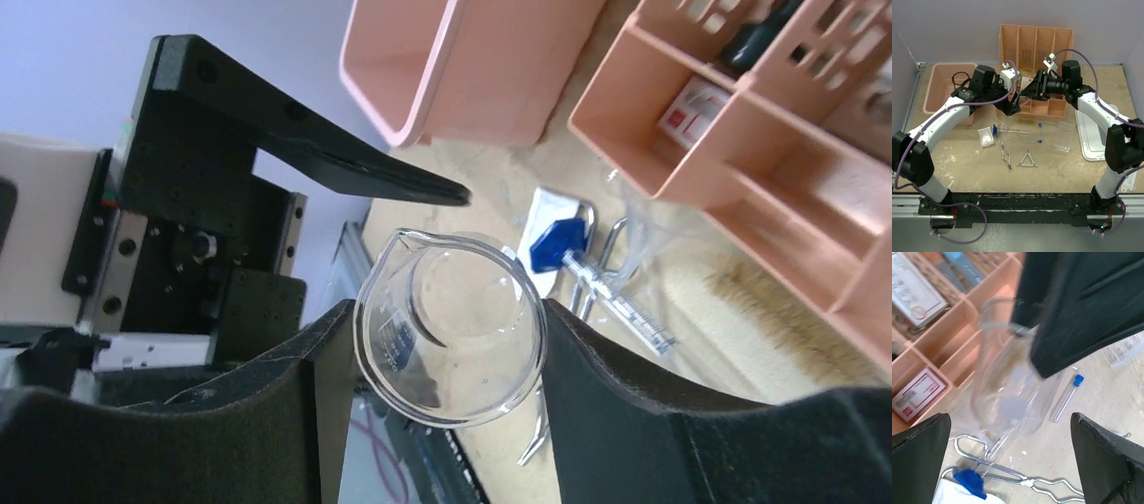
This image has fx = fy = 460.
Question: What is the distance between point column 697, row 168 and point column 33, row 322, measured point to point (m)? A rough figure will do. Just the number.
Answer: 0.27

Question: Give me the depth of point column 128, row 228. (Unit: m) A rough figure will do. Just the number.
Answer: 0.15

Question: Which is nearest the camera out of point column 697, row 193 and point column 638, row 476?
Answer: point column 638, row 476

